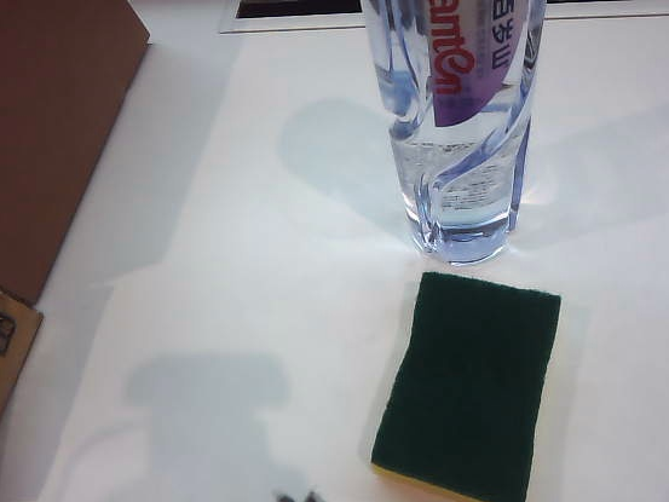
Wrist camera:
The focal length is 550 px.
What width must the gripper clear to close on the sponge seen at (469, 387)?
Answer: Just about 66 mm.
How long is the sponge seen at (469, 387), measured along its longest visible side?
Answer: Approximately 99 mm.
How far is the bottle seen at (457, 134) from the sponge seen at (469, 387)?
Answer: Estimated: 116 mm.
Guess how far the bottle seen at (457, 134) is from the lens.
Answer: I'd estimate 209 mm.
